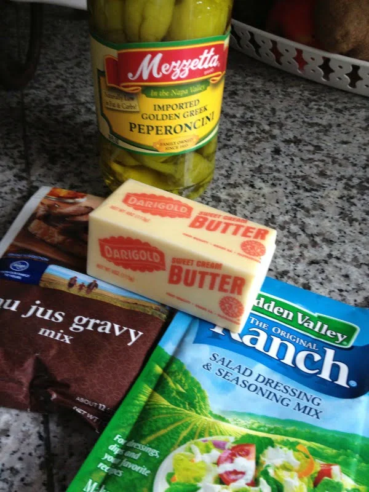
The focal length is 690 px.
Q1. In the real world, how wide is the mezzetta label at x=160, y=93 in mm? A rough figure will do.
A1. The mezzetta label at x=160, y=93 measures 85 mm across.

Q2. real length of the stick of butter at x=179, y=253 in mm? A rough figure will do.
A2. The length of the stick of butter at x=179, y=253 is about 118 mm.

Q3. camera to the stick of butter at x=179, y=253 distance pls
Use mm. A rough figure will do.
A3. Along the camera's viewing axis, the stick of butter at x=179, y=253 is 431 mm out.

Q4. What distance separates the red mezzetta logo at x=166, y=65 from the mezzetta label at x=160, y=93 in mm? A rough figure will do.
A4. The 3D distance between the red mezzetta logo at x=166, y=65 and the mezzetta label at x=160, y=93 comes to 21 mm.

